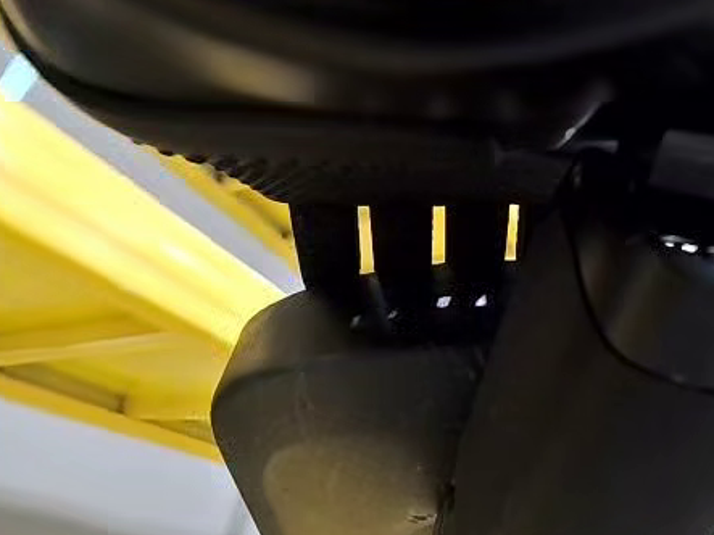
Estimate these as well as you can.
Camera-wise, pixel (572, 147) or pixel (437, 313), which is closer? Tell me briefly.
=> Pretty sure it's pixel (572, 147).
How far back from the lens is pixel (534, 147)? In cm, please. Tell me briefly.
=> Approximately 5.7 cm.
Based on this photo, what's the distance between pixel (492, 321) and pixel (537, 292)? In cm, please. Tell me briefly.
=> approx 2.1 cm
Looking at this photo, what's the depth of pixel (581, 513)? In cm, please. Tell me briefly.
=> 6.5 cm or so.
